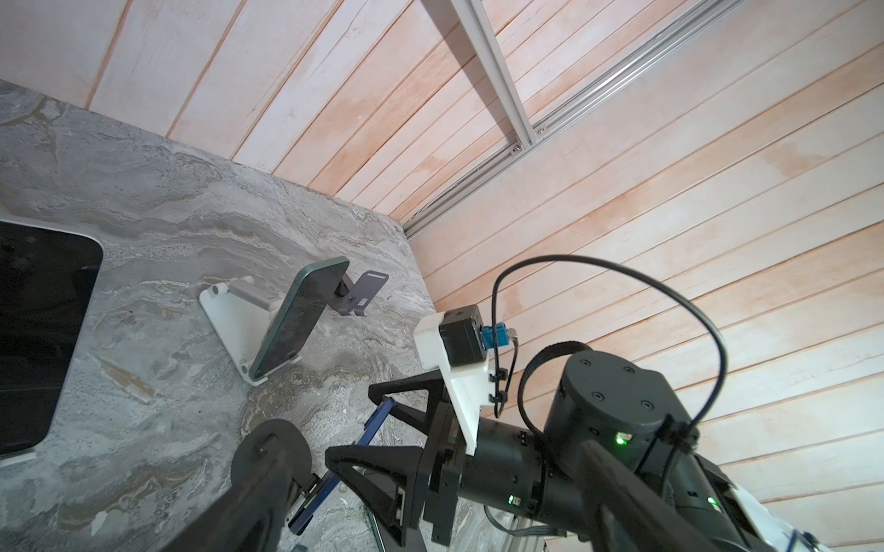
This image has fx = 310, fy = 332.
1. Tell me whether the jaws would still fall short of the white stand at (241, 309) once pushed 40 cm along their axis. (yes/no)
no
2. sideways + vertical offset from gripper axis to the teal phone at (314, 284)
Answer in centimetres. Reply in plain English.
To line the gripper up with the teal phone at (314, 284) in its own frame, it should move 11.1 cm to the left and 4.6 cm down.
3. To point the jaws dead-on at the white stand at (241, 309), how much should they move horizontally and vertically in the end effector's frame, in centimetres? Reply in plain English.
The sideways and vertical offset from the gripper's axis to the white stand at (241, 309) is 22.1 cm to the left and 9.9 cm down.
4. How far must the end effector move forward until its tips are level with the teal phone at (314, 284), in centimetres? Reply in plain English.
The axial distance from the jaws to the teal phone at (314, 284) is 20.7 cm.
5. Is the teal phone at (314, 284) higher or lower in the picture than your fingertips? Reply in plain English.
In the picture, the teal phone at (314, 284) appears higher than the fingertips.
